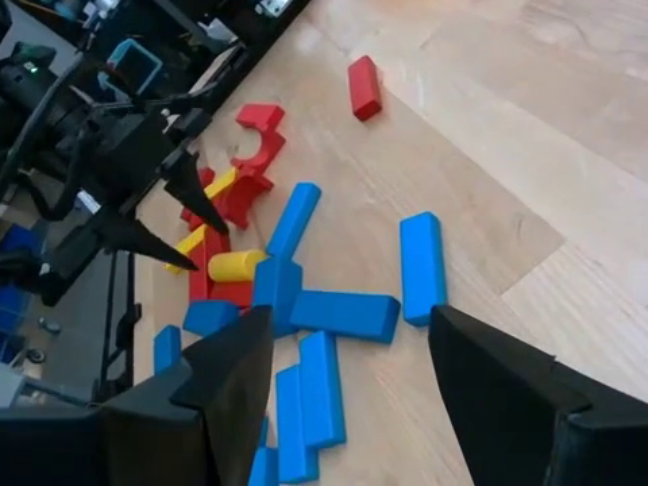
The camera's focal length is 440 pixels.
Measured at the fingertips, my distance to the yellow block at pixel (232, 265) is twelve inches.
The depth of the red block at pixel (363, 85) is sixteen inches.
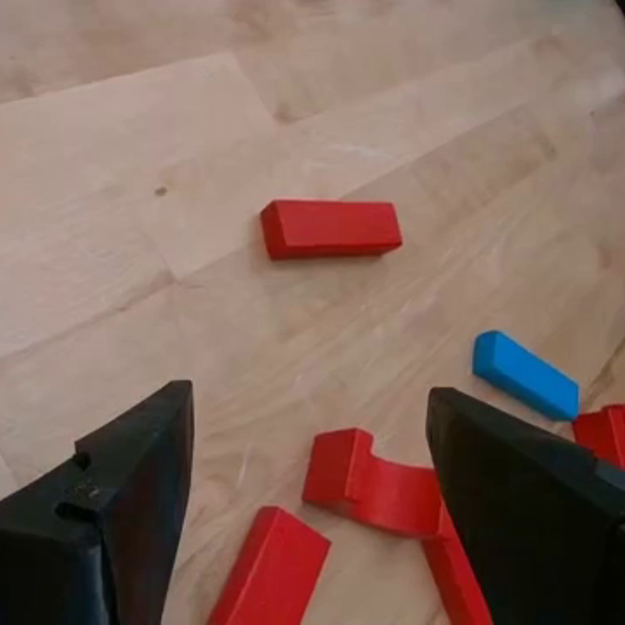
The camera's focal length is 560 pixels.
Measured at the fingertips, my distance to the blue block at pixel (507, 365) is ten inches.
The depth of the red block at pixel (315, 228) is eleven inches.
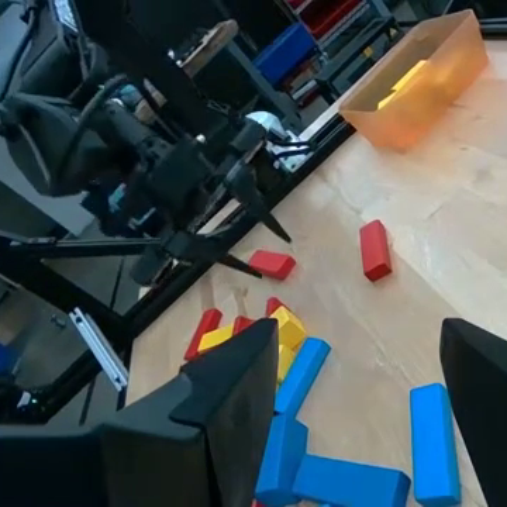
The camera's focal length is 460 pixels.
Measured at the fingertips, my distance to the yellow block at pixel (292, 330) is fourteen inches.
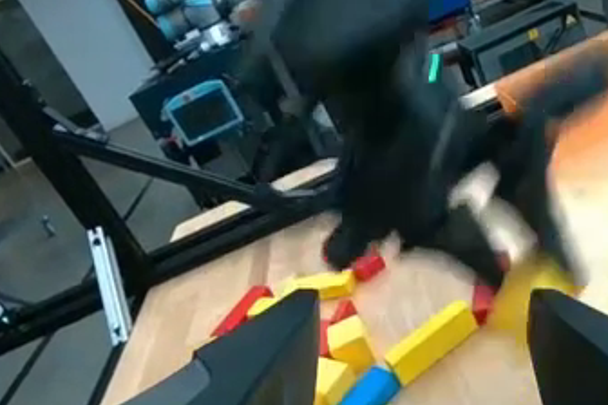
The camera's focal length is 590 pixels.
Measured at the fingertips, my distance to the yellow block at pixel (449, 326) is fourteen inches.
